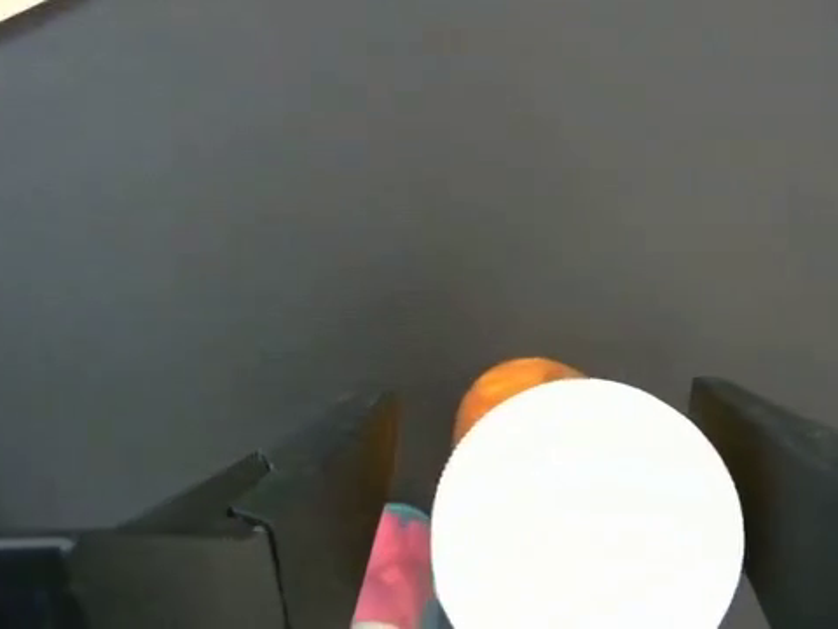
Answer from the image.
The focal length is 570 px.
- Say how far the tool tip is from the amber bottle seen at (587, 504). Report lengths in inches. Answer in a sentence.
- Distance from the claw tips to the amber bottle seen at (587, 504) is estimated at 1.2 inches.
